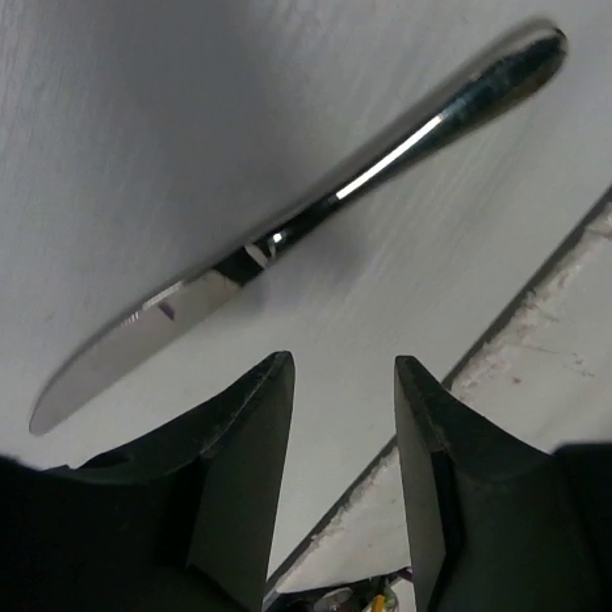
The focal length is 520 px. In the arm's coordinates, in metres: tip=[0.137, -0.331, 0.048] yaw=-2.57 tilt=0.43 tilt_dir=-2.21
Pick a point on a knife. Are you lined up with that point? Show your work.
Knife: at (523, 63)
Going straight down, the gripper lands at: (314, 308)
Offset right in the image: about 0.058 m
Offset up in the image: about 0.071 m
Image right, in the arm's axes = (cos(yaw), sin(yaw)) = (cos(-2.57), sin(-2.57)) = (-0.841, -0.541)
Image up, in the arm's axes = (-sin(yaw), cos(yaw)) = (0.541, -0.841)
Move = offset right * image right + offset up * image up = 0.058 * (-0.841, -0.541) + 0.071 * (0.541, -0.841) = (-0.010, -0.091) m
Goal = tip + move = (0.137, -0.331) + (-0.010, -0.091) = (0.127, -0.422) m
Length of the move = sqrt((-0.010)^2 + (-0.091)^2) = 0.092 m
Lined up (within 0.02 m)? 0.092 >= 0.02, so no
